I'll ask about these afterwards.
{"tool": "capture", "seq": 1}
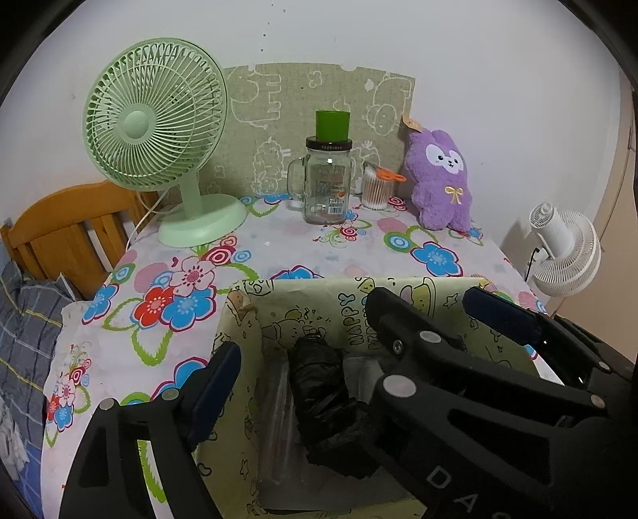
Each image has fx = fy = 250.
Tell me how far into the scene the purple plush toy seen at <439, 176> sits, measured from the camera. 388 mm.
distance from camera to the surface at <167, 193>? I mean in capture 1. 461 mm.
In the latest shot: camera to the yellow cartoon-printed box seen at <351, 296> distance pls 163 mm.
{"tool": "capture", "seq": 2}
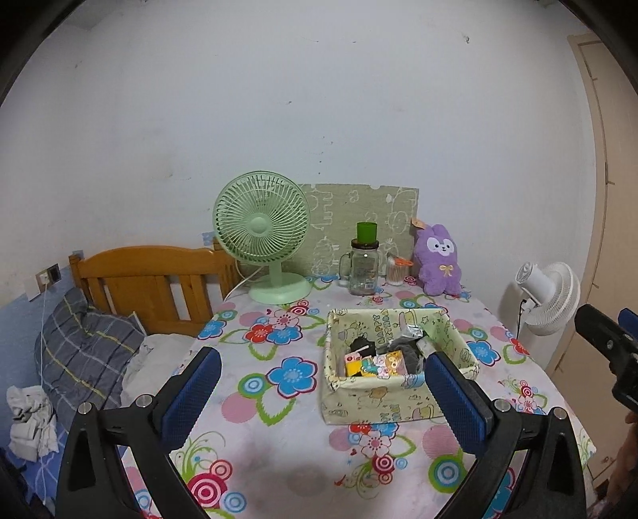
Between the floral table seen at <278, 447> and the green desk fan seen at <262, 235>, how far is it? 400 mm.
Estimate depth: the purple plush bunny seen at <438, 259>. 636 mm.
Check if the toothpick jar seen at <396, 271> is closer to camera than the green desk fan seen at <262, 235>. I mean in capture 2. No.
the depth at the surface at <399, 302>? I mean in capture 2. 611 mm.
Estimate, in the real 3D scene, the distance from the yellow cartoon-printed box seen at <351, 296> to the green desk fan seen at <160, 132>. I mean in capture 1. 278 mm.
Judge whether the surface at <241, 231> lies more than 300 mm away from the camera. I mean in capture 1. Yes.
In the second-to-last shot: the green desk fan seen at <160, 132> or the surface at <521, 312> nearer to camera The surface at <521, 312>.
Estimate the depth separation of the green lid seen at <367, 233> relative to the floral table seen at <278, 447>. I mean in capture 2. 345 mm.
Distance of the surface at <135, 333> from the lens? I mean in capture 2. 732 mm.
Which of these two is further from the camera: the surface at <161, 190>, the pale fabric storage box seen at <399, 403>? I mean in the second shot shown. The surface at <161, 190>.
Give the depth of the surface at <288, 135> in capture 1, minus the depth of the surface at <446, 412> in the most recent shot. 350 mm.
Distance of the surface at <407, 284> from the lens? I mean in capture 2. 713 mm.
